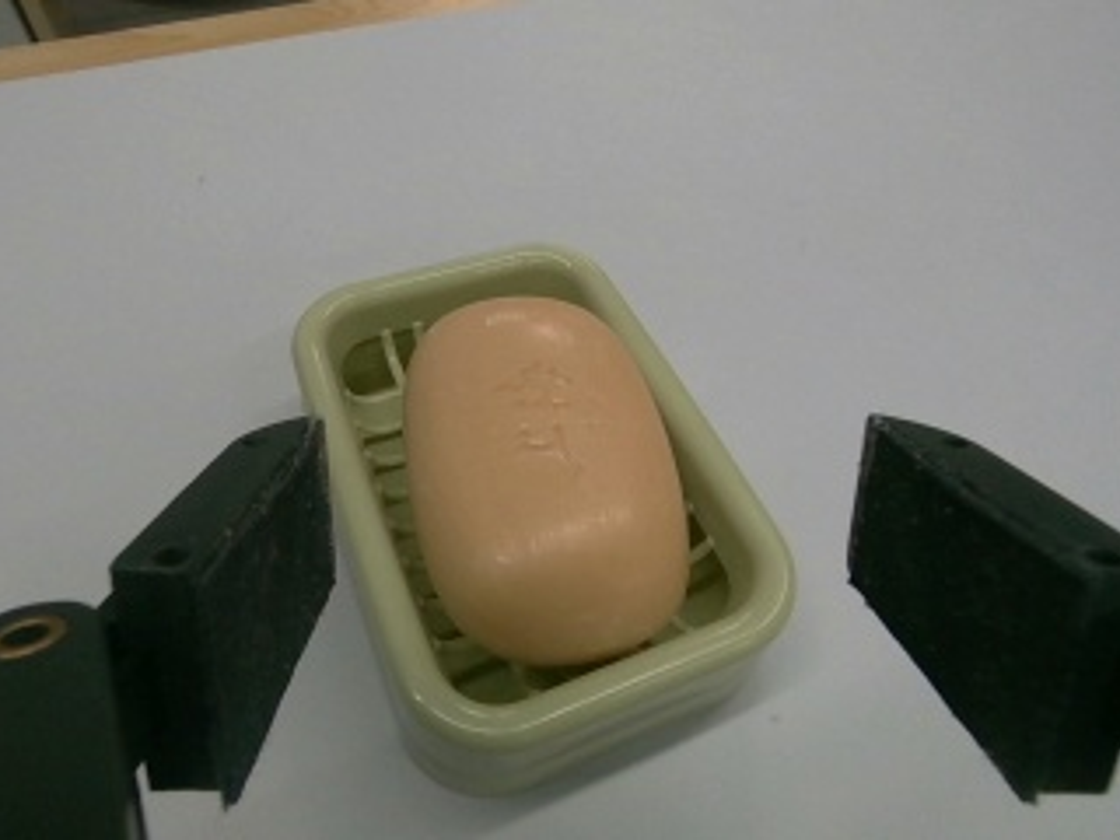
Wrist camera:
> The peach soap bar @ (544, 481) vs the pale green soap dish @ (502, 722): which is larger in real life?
the pale green soap dish
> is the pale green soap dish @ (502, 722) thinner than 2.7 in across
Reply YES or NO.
NO
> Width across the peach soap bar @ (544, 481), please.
2.1 in
